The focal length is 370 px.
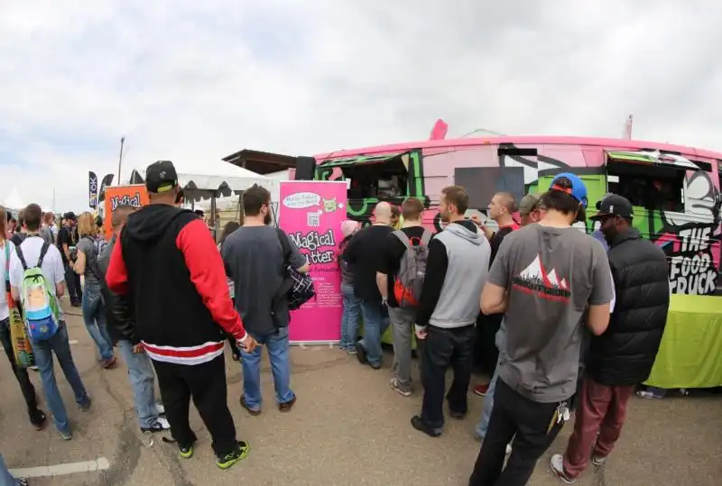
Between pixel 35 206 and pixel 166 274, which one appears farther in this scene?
pixel 35 206

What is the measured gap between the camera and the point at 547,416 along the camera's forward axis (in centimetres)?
199

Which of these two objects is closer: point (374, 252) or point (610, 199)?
point (610, 199)

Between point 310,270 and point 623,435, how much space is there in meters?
3.74

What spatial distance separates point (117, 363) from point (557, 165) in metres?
5.92

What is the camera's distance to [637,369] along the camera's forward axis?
244 centimetres

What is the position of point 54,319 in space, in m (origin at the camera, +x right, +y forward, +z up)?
(-2.44, 2.98, -0.61)

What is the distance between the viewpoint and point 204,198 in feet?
30.3

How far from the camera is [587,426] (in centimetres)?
254

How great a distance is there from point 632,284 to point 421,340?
1.56m

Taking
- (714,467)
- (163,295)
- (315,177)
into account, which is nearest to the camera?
(163,295)

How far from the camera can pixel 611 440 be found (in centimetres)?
270

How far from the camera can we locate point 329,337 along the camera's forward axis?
5.25 metres

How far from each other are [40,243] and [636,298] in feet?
14.9

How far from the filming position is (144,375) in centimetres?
306

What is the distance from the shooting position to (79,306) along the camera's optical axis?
7.56 metres

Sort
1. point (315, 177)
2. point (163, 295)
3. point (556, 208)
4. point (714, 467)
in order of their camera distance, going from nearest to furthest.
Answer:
point (556, 208) → point (163, 295) → point (714, 467) → point (315, 177)

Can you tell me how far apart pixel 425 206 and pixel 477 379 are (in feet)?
7.30

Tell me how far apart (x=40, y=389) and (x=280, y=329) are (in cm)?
288

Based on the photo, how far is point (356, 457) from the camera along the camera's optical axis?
2.88 meters

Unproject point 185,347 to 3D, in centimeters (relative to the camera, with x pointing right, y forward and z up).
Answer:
(-112, 239, -67)

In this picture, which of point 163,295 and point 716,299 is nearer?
point 163,295

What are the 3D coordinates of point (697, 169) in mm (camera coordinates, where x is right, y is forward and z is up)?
(3985, 4426, 867)
